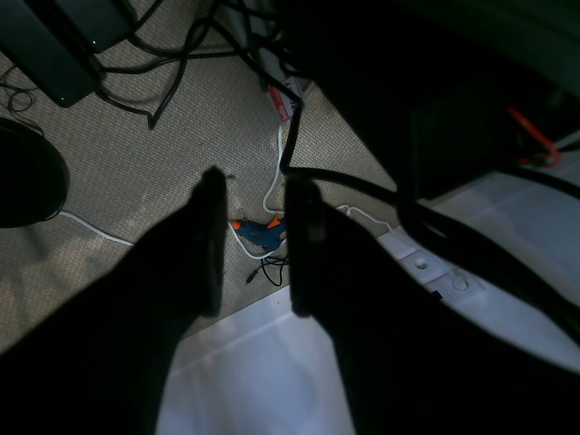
The point at x=18, y=240 — depth? Report lengths in cm.
60.4
Which sits further from the lens, the point at x=124, y=135 or the point at x=66, y=256?
point at x=66, y=256
For this photo, is the point at x=49, y=277 or the point at x=156, y=51 closer to the camera?
point at x=156, y=51
Give me the depth of the point at x=167, y=159. Report lengths in cm.
62.0
camera to the point at x=144, y=47 distance pls
Report lengths in cm.
48.4
If I drew a straight line from the point at x=144, y=47 to the point at x=156, y=51, how long would it be? Report lengths in cm.
1.8
Give me the direct distance from the point at x=66, y=256 to the point at x=49, y=277. Report lengths in cm.
7.8
